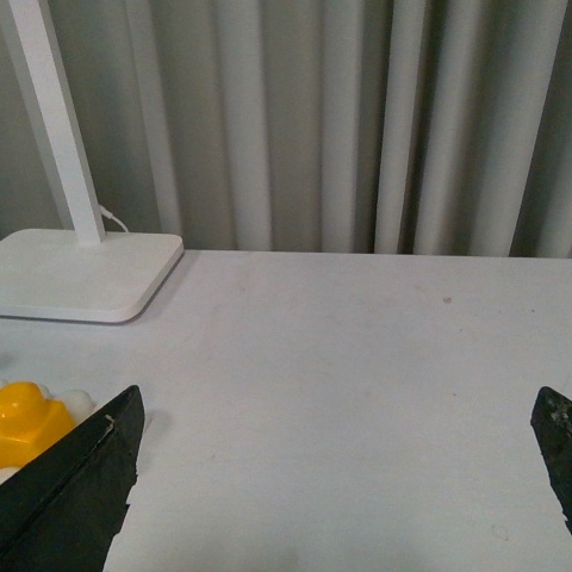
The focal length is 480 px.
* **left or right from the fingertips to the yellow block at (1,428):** left
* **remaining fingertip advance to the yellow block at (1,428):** 4.2 in
